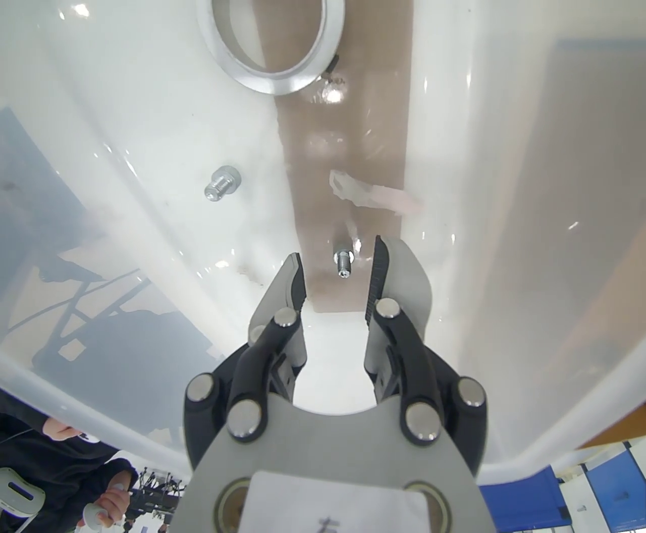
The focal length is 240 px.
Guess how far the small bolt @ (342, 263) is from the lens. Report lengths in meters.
approximately 0.142 m
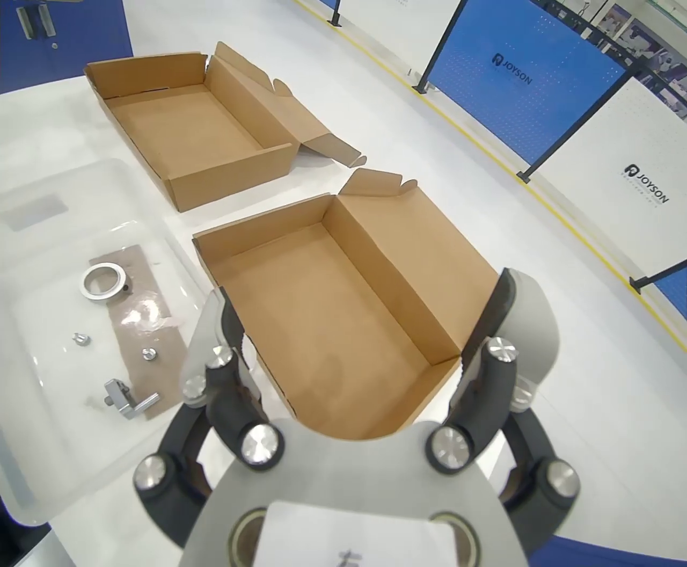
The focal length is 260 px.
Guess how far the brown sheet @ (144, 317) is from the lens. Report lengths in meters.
approximately 0.294 m
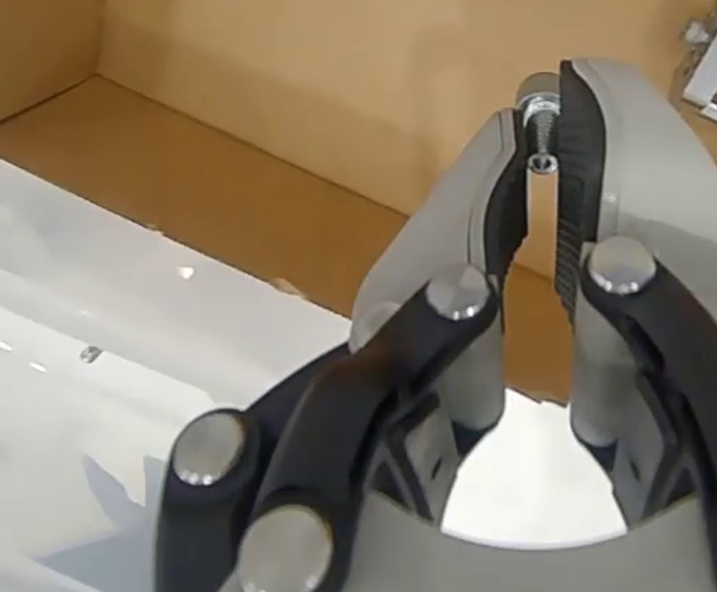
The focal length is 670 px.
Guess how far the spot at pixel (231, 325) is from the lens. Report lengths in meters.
approximately 0.260 m
